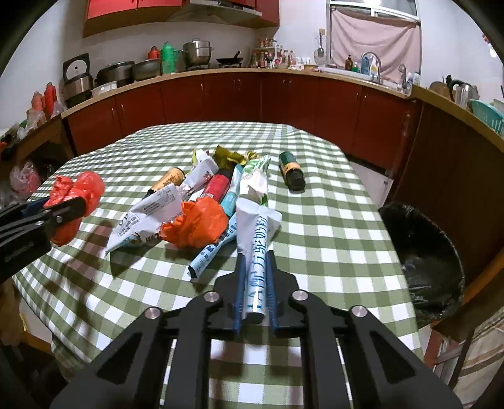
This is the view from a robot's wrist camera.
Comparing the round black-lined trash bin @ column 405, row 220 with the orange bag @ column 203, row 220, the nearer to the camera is the orange bag.
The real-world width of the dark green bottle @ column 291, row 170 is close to 2.4 cm.
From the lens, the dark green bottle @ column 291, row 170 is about 22.9 cm away.
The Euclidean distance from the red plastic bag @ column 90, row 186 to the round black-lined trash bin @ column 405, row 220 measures 48.0 cm.
